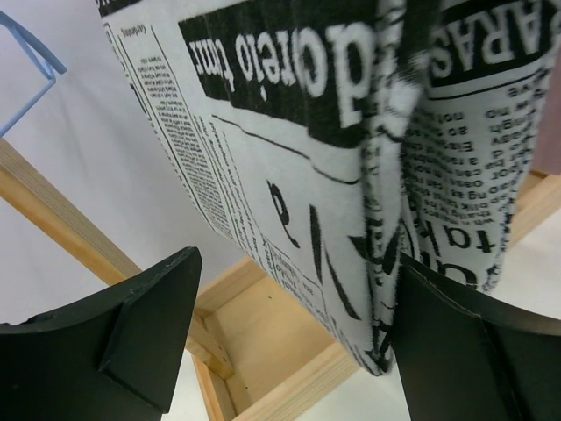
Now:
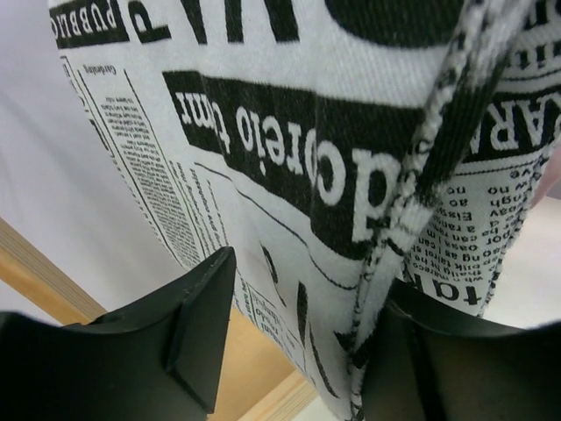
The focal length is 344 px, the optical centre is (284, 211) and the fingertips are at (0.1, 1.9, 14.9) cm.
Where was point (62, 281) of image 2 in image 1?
[111, 250]
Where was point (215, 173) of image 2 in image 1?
[226, 122]
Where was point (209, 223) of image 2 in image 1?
[229, 178]
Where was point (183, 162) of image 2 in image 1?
[204, 115]
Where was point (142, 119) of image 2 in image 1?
[170, 77]
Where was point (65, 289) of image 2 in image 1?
[113, 257]
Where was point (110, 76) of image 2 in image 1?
[142, 36]
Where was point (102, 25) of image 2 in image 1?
out of view
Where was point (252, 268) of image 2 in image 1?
[266, 217]
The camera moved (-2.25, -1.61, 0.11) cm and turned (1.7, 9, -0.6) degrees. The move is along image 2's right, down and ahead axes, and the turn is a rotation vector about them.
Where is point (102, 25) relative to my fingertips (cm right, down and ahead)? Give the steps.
Same point in image 1: out of view, so can't triangulate
Estimated depth: about 13.9 cm
Right of the camera: about -7.5 cm
Down from the camera: about -7.6 cm
Offset = (right, down, depth) - fingertips = (-7.5, -7.6, 13.9) - (0.1, 1.9, 14.9) = (-7.6, -9.5, -1.0) cm
If I closed now, would that point be between the fingertips? no
